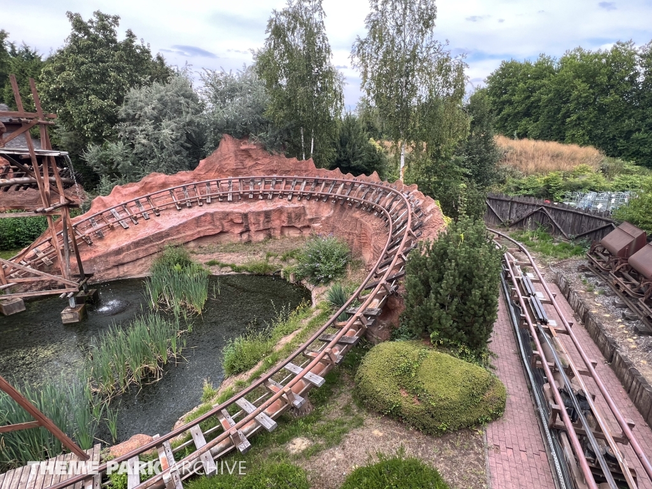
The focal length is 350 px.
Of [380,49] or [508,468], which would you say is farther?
[380,49]

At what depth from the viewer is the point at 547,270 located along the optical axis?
1331 cm

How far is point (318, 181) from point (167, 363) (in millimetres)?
11792

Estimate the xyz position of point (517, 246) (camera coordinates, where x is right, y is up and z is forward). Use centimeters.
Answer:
(814, -7, 1495)

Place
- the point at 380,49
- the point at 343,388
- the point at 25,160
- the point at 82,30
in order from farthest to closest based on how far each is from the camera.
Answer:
the point at 82,30 > the point at 380,49 > the point at 25,160 > the point at 343,388

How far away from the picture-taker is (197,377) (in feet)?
28.3

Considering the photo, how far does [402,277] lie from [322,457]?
15.3 feet

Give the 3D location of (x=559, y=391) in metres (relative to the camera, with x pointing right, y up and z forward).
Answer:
(3.88, -2.44, 5.84)

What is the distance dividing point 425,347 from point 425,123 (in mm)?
13812

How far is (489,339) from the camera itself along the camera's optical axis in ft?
25.0

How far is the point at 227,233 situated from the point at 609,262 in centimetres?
1544

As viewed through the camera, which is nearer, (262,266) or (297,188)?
(262,266)

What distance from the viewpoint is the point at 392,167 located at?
82.7 feet

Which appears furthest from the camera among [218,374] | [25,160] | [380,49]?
[380,49]

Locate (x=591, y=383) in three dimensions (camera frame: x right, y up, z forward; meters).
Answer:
(5.35, -2.80, 7.07)

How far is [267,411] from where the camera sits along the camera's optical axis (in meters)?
6.07

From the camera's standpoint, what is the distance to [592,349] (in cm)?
845

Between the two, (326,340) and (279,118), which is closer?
(326,340)

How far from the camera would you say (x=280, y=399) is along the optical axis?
6.22 metres

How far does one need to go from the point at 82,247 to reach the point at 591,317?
17777mm

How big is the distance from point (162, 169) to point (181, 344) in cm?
1280

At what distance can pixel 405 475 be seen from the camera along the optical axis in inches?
179

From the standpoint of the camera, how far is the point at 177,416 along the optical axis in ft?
24.6
